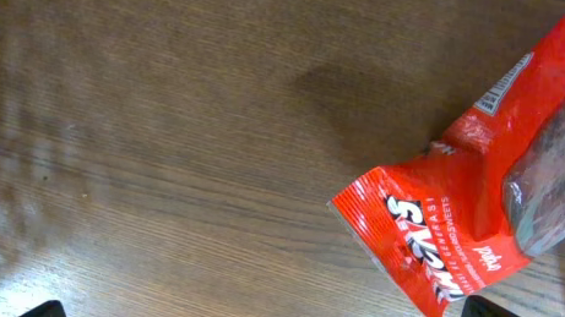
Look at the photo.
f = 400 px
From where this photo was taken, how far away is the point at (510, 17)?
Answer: 8.6 inches
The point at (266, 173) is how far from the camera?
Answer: 9.6 inches
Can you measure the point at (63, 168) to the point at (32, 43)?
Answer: 3.1 inches
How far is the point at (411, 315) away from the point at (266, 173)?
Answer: 5.1 inches
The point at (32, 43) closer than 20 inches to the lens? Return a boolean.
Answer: true
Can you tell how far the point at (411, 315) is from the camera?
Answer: 9.9 inches
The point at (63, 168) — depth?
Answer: 10.0 inches
